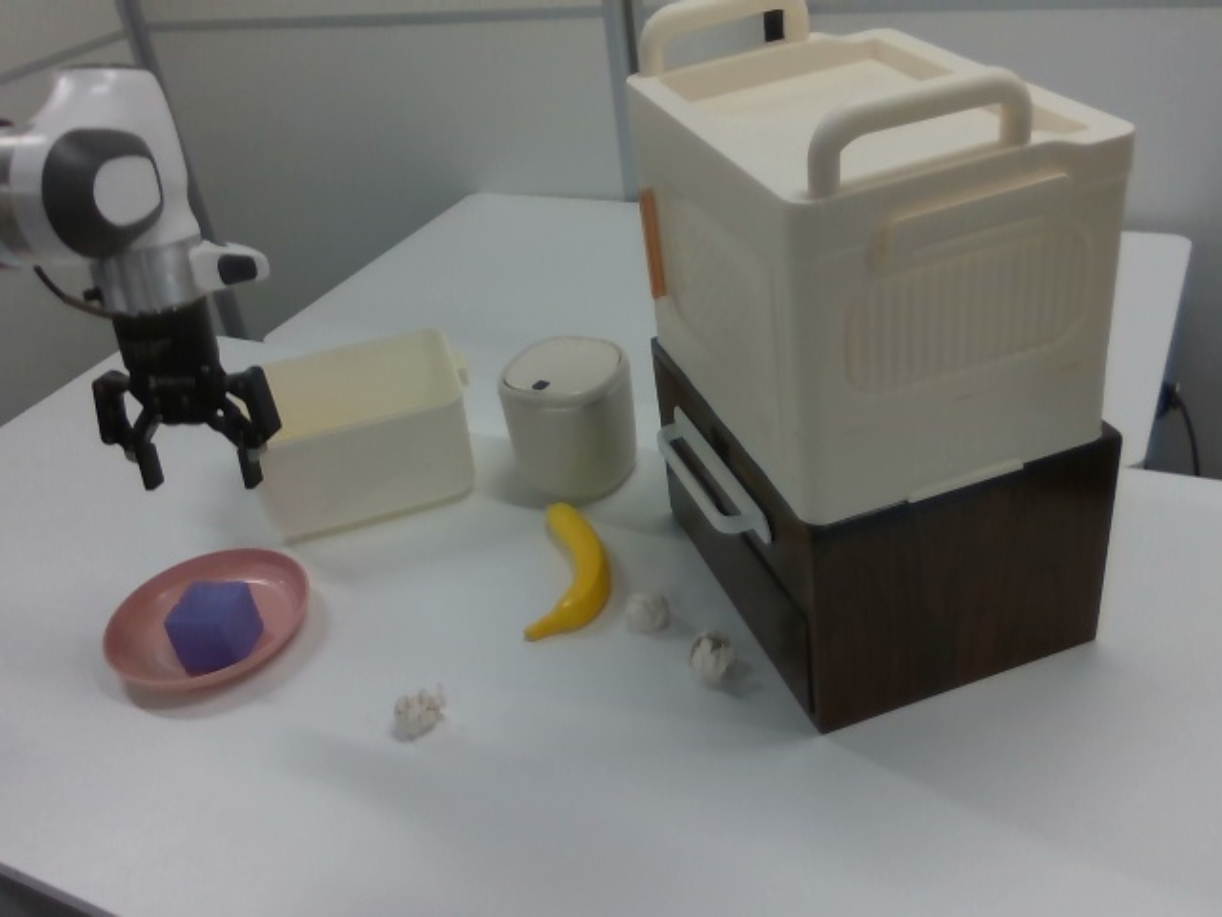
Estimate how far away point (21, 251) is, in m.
0.805
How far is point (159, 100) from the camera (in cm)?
87.9
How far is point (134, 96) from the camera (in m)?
0.855
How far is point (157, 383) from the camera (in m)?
0.966
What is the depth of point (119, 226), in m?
0.815
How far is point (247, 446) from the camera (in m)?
0.977
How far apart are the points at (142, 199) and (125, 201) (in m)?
0.018
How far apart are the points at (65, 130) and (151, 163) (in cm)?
6.4
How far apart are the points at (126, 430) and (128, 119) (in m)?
0.280
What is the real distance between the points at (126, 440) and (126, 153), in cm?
27.7
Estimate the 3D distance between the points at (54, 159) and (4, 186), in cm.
3.8
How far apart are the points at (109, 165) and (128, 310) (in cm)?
15.2
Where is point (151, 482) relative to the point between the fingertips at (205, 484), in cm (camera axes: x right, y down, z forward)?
-4.5, -0.2, -0.3
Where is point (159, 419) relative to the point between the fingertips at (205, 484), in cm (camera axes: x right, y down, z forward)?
-2.7, -5.6, -3.4
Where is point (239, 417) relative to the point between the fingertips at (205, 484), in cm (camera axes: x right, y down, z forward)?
3.8, -5.8, -2.6
